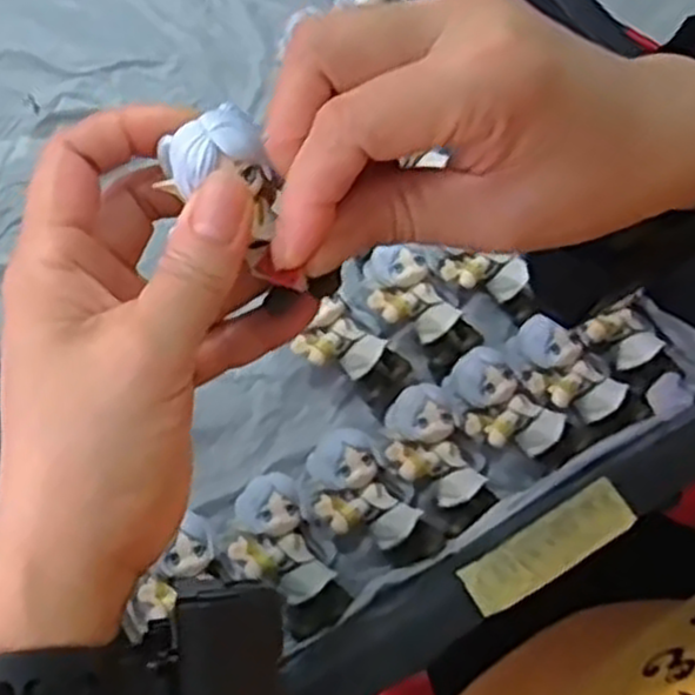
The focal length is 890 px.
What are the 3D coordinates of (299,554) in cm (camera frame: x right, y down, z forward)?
(-2.0, 8.1, 35.3)

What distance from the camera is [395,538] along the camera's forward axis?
0.37 m

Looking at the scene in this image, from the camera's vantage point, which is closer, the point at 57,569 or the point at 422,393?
the point at 57,569

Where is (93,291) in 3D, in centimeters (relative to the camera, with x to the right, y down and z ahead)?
(-6.7, -1.5, 22.5)

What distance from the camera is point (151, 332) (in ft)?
0.70

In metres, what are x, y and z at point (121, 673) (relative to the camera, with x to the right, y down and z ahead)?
(-0.058, 0.082, 0.221)

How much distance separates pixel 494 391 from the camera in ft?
1.29

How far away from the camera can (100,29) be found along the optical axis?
45.5 centimetres

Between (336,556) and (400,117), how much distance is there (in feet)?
0.70

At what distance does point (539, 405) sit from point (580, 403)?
2.2 centimetres

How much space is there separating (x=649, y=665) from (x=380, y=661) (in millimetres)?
123

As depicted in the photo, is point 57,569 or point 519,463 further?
point 519,463

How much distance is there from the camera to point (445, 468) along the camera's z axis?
380 millimetres

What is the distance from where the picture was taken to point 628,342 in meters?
0.42

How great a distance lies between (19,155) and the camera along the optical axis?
42.2 cm

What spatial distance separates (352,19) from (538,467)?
240 mm

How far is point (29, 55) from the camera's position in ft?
1.43

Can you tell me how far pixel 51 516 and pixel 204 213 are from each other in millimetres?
87

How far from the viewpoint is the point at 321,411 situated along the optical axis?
1.317 ft

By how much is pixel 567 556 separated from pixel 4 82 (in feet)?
1.13
